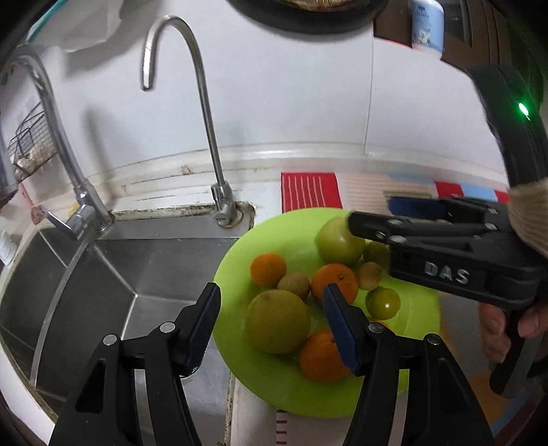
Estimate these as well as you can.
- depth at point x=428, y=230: 8.8 centimeters.
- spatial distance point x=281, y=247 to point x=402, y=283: 13.4 centimeters.
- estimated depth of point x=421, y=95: 22.0 centimeters.
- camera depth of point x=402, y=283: 18.0 centimeters.
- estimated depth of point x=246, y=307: 17.0 centimeters.
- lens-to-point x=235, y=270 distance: 19.3 centimeters.
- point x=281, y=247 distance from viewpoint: 22.2 centimeters.
